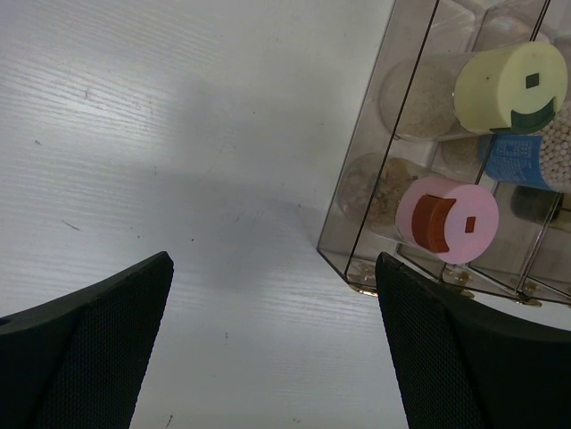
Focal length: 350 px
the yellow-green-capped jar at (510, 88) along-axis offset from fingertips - 86 millimeters
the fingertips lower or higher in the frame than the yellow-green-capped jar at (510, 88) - lower
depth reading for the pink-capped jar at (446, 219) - 191 millimeters
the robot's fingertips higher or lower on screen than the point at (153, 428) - higher
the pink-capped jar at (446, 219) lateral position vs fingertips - 94 millimeters to the right
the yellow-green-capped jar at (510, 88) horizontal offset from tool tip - 123 millimeters to the right
